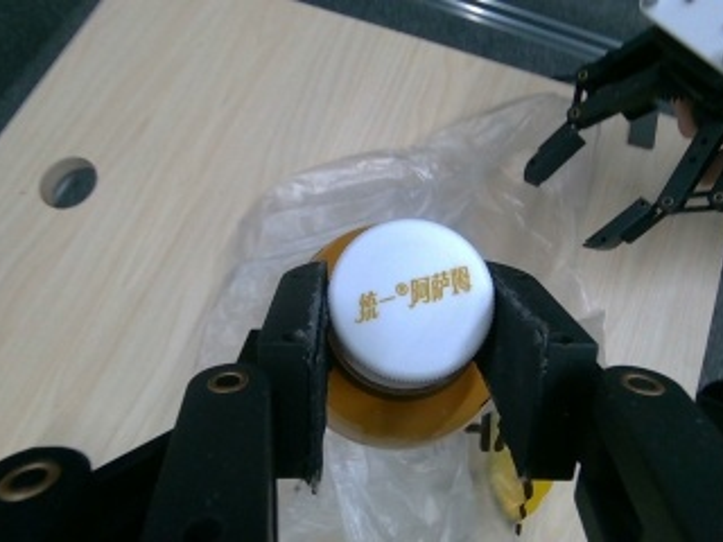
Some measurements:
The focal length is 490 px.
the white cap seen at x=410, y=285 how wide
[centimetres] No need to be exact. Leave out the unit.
3
